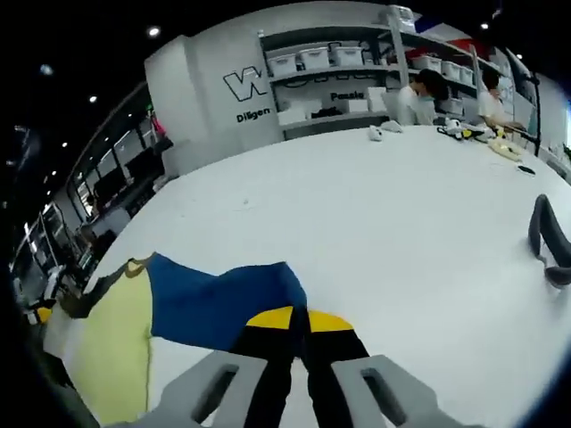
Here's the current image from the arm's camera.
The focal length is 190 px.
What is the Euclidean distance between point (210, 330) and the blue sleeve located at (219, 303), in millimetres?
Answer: Estimated: 39 mm.
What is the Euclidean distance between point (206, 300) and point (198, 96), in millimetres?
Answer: Estimated: 2613 mm.
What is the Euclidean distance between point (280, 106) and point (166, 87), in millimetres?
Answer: Estimated: 1640 mm.
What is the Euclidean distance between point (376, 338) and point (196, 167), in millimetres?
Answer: Estimated: 1219 mm.
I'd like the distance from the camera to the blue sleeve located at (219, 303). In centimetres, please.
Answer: 21.4 cm, roughly.
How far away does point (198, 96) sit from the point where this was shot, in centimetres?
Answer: Estimated at 178.9 cm.
